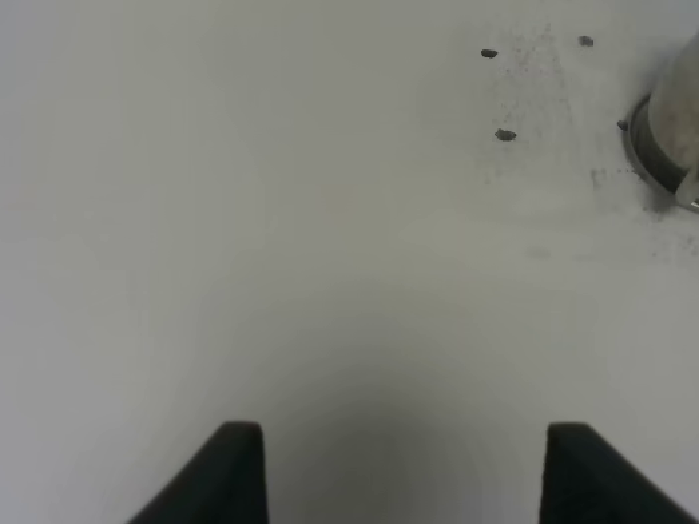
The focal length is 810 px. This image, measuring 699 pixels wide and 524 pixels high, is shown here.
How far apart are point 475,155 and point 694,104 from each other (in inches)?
4.35

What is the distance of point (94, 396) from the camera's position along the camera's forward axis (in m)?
0.351

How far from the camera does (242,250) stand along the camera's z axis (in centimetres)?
39.4

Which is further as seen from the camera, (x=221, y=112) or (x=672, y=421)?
(x=221, y=112)

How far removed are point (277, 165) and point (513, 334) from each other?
149mm

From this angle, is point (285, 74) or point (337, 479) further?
point (285, 74)

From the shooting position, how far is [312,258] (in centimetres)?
39.3

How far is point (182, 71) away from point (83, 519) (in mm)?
243

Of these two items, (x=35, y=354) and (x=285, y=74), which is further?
(x=285, y=74)

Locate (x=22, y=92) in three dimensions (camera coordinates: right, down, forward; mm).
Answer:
(-172, -89, 439)

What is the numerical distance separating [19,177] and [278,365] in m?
0.164

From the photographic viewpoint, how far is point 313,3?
1.605ft

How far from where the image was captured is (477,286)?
1.277 feet

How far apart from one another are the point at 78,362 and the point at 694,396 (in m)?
0.274

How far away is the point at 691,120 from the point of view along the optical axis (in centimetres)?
38.9

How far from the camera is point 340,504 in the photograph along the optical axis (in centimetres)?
33.2

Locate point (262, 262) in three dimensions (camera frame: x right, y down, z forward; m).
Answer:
(-0.042, 0.000, 0.391)

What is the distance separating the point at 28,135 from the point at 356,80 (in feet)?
0.571

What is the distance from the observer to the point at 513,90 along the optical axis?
0.459 m

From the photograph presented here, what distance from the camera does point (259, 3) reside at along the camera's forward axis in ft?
1.597

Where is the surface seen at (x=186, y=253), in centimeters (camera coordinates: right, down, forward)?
(-7.8, -0.4, 39.1)
